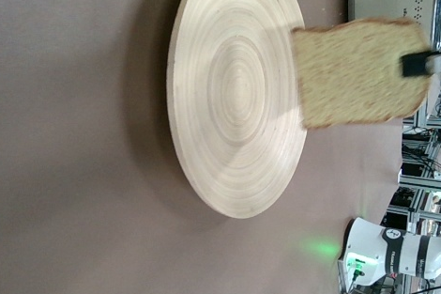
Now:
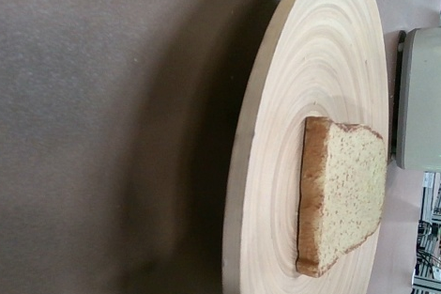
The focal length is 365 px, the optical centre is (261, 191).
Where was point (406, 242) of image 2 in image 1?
[386, 143]
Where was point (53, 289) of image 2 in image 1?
[103, 136]
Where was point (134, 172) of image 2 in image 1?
[130, 86]
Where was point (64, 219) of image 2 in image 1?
[103, 106]
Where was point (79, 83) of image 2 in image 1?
[100, 47]
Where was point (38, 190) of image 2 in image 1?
[91, 94]
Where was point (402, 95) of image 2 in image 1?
[352, 11]
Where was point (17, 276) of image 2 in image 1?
[90, 128]
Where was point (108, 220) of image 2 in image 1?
[121, 108]
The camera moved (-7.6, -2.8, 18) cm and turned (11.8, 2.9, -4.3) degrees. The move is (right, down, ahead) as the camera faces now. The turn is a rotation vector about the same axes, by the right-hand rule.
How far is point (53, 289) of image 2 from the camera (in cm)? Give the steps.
In image 1: (103, 136)
Lens distortion: small
Without the rotation = (103, 136) rotated by (-11.8, -2.9, 4.3) degrees = (85, 199)
Parallax in y = 199 - 289 = -90 px
Pixels from centre = 199 - 191 = 8 px
Depth = (focal length * move down - pixels from centre * move ahead) / parallax = (365 * (-2.8) - 8 * 18) / (-90) = (-1022 - 144) / (-90) = -1166 / (-90) = 13.0 cm
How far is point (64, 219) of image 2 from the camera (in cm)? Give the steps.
In image 1: (103, 106)
Lens distortion: small
Without the rotation = (103, 106) rotated by (-11.8, -2.9, 4.3) degrees = (90, 169)
Parallax in y = 169 - 219 = -50 px
Pixels from centre = 169 - 191 = -22 px
Depth = (focal length * move down - pixels from centre * move ahead) / parallax = (365 * (-2.8) - (-22) * 18) / (-50) = (-1022 - (-396)) / (-50) = -626 / (-50) = 12.5 cm
